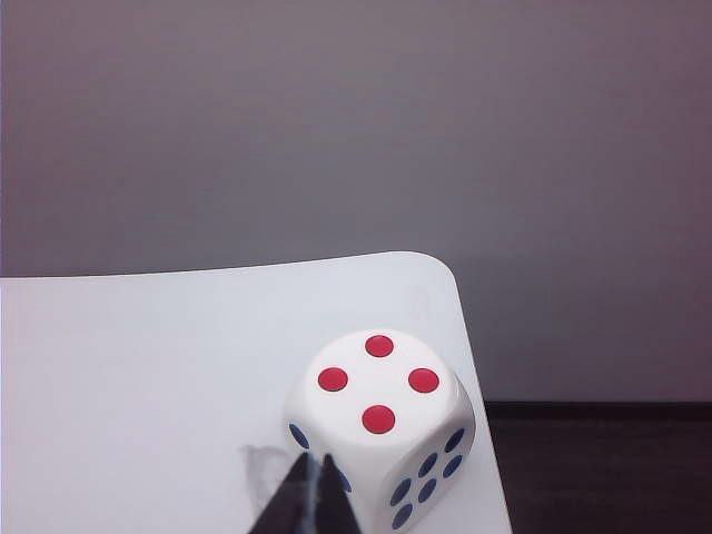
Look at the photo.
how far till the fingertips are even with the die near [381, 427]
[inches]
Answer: 4.2 inches
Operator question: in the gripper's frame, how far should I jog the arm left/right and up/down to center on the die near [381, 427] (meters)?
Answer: right 0.016 meters, down 0.113 meters
